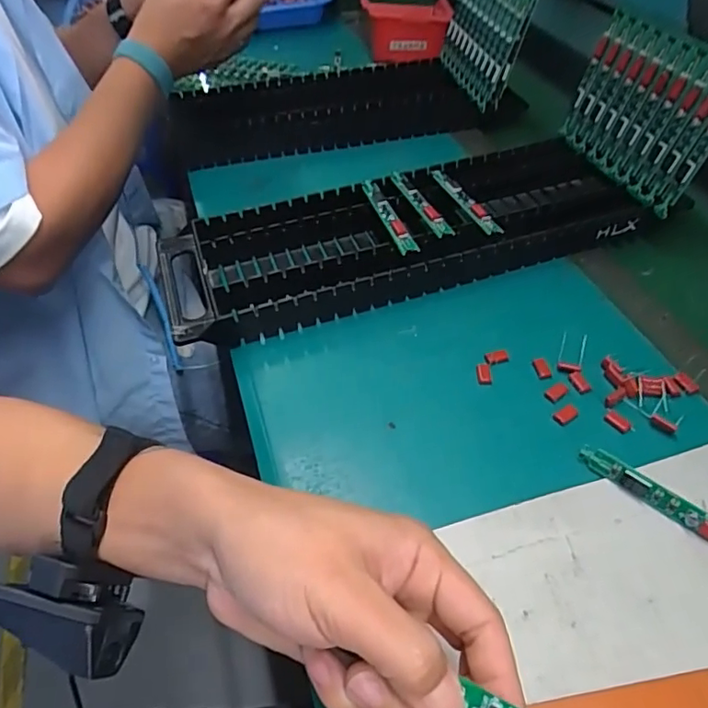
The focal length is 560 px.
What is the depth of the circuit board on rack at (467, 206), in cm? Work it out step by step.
Edges: (435, 170), (497, 234)
Actual size ~ 7.9 cm
Apparent size = sqrt((497 - 435)**2 + (234 - 170)**2) = 89 px
Distance from the camera = focal length * actual size / apparent size = 560 * 7.9 / 89 = 49.7 cm
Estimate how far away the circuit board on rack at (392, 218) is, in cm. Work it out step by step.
Edges: (367, 181), (411, 252)
Actual size ~ 7.2 cm
Apparent size = sqrt((411 - 367)**2 + (252 - 181)**2) = 84 px
Distance from the camera = focal length * actual size / apparent size = 560 * 7.2 / 84 = 48.0 cm
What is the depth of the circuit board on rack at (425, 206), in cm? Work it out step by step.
Edges: (394, 172), (447, 235)
Actual size ~ 7.3 cm
Apparent size = sqrt((447 - 394)**2 + (235 - 172)**2) = 82 px
Distance from the camera = focal length * actual size / apparent size = 560 * 7.3 / 82 = 49.9 cm
